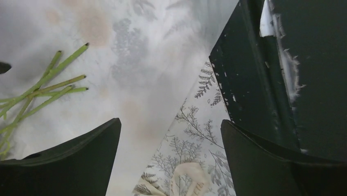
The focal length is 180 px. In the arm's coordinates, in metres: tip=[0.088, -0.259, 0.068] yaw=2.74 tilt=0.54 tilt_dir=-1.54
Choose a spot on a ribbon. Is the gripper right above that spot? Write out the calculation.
Ribbon: at (189, 179)
Spot straight below the gripper: (185, 97)
Offset right in the image ~ 0.008 m
Offset up in the image ~ -0.130 m
Image right, in the arm's axes = (cos(yaw), sin(yaw)) = (cos(2.74), sin(2.74)) = (-0.920, 0.391)
Image up, in the arm's axes = (-sin(yaw), cos(yaw)) = (-0.391, -0.920)
Move = offset right * image right + offset up * image up = 0.008 * (-0.920, 0.391) + (-0.130) * (-0.391, -0.920) = (0.043, 0.123) m
Target = tip + move = (0.088, -0.259) + (0.043, 0.123) = (0.131, -0.136) m
Distance to move = sqrt(0.043**2 + 0.123**2) = 0.130 m
Lined up (within 0.02 m)? 0.130 >= 0.02, so no
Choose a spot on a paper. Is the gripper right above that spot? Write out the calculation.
Paper: at (135, 61)
Spot straight below the gripper: (185, 97)
Offset right in the image ~ -0.059 m
Offset up in the image ~ 0.038 m
Image right, in the arm's axes = (cos(yaw), sin(yaw)) = (cos(2.74), sin(2.74)) = (-0.920, 0.391)
Image up, in the arm's axes = (-sin(yaw), cos(yaw)) = (-0.391, -0.920)
Move = offset right * image right + offset up * image up = -0.059 * (-0.920, 0.391) + 0.038 * (-0.391, -0.920) = (0.039, -0.058) m
Target = tip + move = (0.088, -0.259) + (0.039, -0.058) = (0.127, -0.317) m
Distance to move = sqrt(0.039**2 + (-0.058)**2) = 0.070 m
Lined up (within 0.02 m)? 0.070 >= 0.02, so no
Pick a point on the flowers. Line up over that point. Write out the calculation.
Flowers: at (41, 82)
Spot straight below the gripper: (185, 97)
Offset right in the image ~ -0.195 m
Offset up in the image ~ 0.006 m
Image right, in the arm's axes = (cos(yaw), sin(yaw)) = (cos(2.74), sin(2.74)) = (-0.920, 0.391)
Image up, in the arm's axes = (-sin(yaw), cos(yaw)) = (-0.391, -0.920)
Move = offset right * image right + offset up * image up = -0.195 * (-0.920, 0.391) + 0.006 * (-0.391, -0.920) = (0.177, -0.082) m
Target = tip + move = (0.088, -0.259) + (0.177, -0.082) = (0.265, -0.341) m
Distance to move = sqrt(0.177**2 + (-0.082)**2) = 0.195 m
Lined up before the move (within 0.02 m)? 0.195 >= 0.02, so no
